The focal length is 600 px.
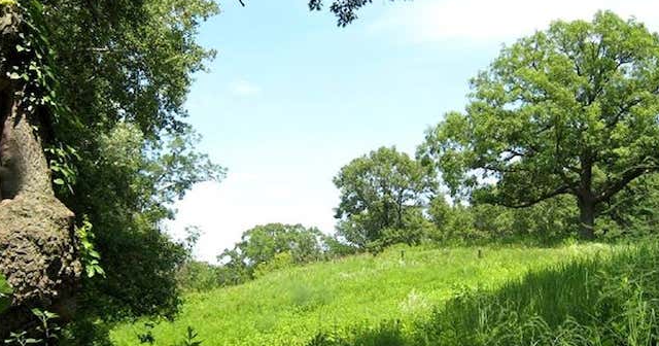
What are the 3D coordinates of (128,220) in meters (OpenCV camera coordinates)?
(-4.07, 0.97, 12.06)

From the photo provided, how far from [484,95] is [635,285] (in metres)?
26.9

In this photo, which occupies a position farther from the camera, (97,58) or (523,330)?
(97,58)

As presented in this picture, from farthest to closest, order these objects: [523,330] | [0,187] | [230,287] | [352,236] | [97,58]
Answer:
[352,236] → [230,287] → [97,58] → [523,330] → [0,187]

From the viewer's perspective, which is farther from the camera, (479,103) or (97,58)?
(479,103)

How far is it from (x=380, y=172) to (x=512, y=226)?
694 inches

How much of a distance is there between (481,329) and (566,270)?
8.78ft

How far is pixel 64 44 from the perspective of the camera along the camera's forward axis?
9.63 meters

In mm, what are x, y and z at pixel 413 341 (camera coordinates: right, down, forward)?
(1428, 2867, 10138)

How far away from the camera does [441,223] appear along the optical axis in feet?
226

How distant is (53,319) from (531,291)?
18.0 ft

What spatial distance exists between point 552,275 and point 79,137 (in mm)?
7710

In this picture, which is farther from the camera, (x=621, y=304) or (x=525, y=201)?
(x=525, y=201)

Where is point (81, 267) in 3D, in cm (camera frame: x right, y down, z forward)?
(-170, 65, 409)

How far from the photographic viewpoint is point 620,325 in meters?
4.27

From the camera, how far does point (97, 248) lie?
980 centimetres

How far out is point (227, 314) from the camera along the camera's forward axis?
740 inches

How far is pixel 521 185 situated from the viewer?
29.7m

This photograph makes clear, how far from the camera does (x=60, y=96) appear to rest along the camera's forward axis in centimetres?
446

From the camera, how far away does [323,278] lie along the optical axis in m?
22.6

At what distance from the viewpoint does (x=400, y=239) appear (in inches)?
2578

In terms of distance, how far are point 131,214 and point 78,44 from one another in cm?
430

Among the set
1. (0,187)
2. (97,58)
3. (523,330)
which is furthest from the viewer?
(97,58)
